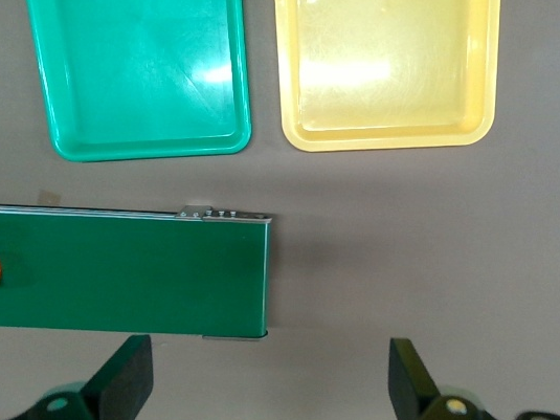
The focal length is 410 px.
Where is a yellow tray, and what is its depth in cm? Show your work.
Position in the image: (387, 30)
Edge pixels: (278, 49), (496, 49)
Apparent size = 496 − 278 = 218 px
Actual size ≈ 26.4 cm
Distance = focal length × actual size / apparent size = 410 × 26.4 / 218 = 49.7 cm
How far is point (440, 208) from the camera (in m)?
0.55
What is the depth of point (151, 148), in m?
0.52
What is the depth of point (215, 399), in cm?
60.9
